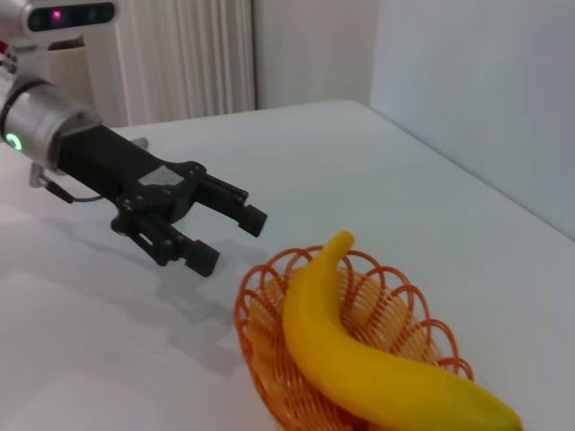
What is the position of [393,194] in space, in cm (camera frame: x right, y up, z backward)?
(10.7, 2.4, -58.3)

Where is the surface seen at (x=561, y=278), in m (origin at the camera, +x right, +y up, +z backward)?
(0.223, -0.052, -0.458)

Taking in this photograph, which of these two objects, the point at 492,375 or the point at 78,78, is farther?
the point at 78,78

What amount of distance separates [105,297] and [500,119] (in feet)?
1.405

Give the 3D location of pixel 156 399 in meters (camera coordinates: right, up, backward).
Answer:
(-0.086, -0.116, -0.346)

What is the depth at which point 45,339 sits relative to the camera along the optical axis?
1.285 feet

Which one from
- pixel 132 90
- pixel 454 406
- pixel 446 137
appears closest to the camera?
pixel 454 406

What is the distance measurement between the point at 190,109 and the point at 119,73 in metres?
0.234

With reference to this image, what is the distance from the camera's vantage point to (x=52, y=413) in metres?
0.337

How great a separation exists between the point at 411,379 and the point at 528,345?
145 millimetres

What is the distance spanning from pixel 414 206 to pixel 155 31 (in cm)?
123.2

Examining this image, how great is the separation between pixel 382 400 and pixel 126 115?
5.182 ft

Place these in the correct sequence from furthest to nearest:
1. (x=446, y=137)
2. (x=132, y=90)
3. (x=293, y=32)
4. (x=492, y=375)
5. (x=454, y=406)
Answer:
(x=132, y=90)
(x=293, y=32)
(x=446, y=137)
(x=492, y=375)
(x=454, y=406)

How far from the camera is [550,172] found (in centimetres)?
53.0

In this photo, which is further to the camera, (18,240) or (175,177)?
(18,240)

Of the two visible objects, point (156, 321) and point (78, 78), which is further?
point (78, 78)

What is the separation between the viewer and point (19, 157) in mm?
660

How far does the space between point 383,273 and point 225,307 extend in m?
0.124

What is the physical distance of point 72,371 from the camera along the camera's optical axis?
0.366 m

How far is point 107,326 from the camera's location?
1.326ft

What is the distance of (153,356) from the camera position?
0.378m

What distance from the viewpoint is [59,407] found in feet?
1.119

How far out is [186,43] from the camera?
5.252 feet
